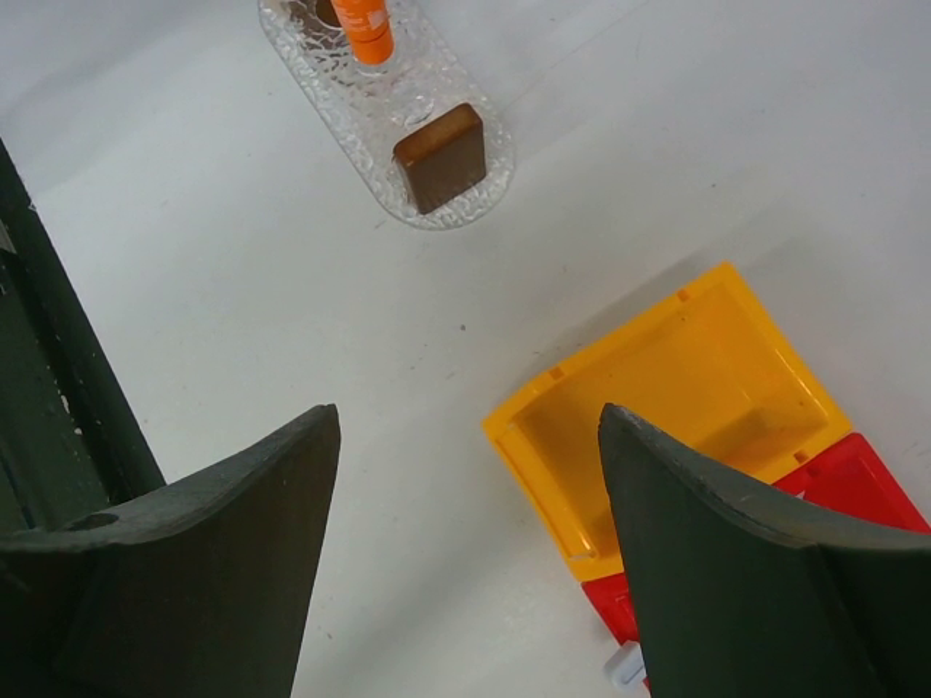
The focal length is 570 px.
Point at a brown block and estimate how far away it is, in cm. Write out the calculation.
Location: (440, 153)
Endpoints: (408, 181), (484, 135)
Size in pixels = √((484 − 408)² + (181 − 135)²) = 89 px
Actual size ≈ 5.9 cm
Depth = focal length × actual size ÷ size in pixels = 570 × 5.9 ÷ 89 = 37.8 cm
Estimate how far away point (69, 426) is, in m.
0.428
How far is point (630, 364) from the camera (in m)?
0.404
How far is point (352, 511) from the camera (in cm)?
40.5
